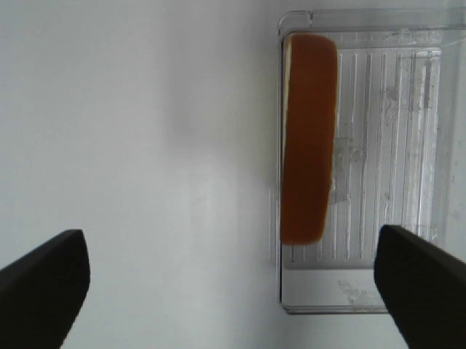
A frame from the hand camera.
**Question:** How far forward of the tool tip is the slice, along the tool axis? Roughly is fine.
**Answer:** About 11 cm.

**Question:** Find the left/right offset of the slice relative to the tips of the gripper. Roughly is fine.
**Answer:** Probably 5 cm to the right.

